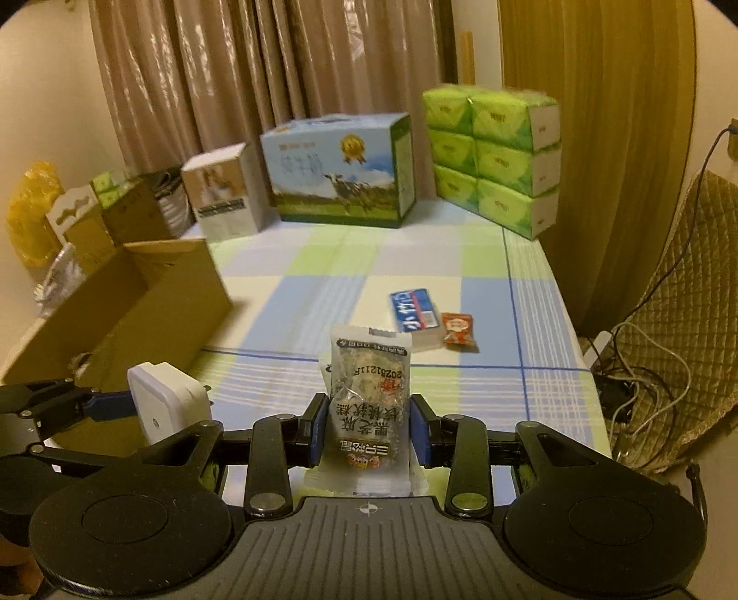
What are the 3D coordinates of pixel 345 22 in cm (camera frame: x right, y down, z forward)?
(-8.6, -120.5, 101.2)

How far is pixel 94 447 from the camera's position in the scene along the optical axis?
0.273 meters

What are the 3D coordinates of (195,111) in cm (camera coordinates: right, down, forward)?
(-84.0, -102.1, 132.0)

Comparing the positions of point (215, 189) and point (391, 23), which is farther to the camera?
point (391, 23)

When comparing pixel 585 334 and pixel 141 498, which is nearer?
pixel 141 498

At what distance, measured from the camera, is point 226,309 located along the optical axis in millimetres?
515

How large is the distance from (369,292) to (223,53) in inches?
58.40

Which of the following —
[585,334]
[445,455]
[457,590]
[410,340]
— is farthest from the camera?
[585,334]

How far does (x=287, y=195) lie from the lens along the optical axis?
67.8 cm

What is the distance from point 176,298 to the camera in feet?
1.319

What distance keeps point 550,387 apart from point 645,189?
0.649 metres

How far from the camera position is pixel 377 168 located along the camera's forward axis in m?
0.570

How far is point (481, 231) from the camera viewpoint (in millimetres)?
604

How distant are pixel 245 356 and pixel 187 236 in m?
0.499

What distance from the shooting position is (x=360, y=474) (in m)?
0.125

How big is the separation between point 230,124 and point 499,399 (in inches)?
66.87

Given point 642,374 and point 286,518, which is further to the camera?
point 642,374

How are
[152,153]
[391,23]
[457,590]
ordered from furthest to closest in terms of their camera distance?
[152,153]
[391,23]
[457,590]

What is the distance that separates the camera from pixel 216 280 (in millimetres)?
482

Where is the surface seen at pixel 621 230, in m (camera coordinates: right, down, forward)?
(0.638, -0.225, 0.669)

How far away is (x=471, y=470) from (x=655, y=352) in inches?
34.60

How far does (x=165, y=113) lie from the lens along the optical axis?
1.320 m

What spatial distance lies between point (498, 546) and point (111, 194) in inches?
68.04
